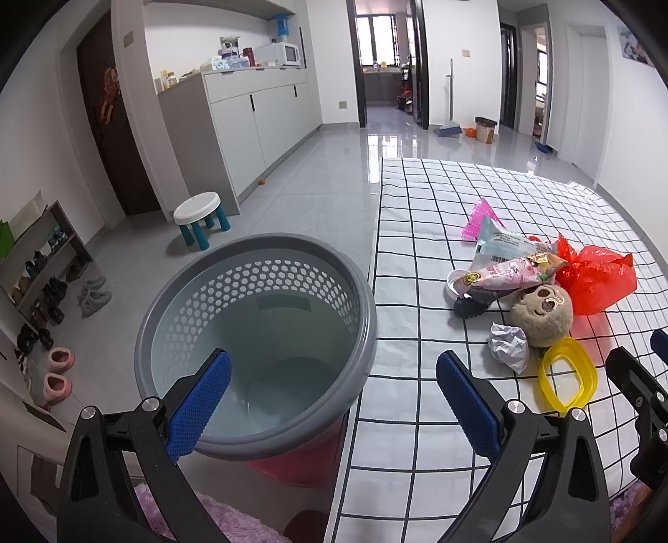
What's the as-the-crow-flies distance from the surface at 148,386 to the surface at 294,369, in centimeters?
~28.5cm.
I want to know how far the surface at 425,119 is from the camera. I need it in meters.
~2.440m.
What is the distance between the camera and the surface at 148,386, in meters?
~0.180m.
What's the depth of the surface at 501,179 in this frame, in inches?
~17.8in.
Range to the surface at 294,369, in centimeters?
~43.9cm.
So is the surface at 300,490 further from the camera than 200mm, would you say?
Yes.
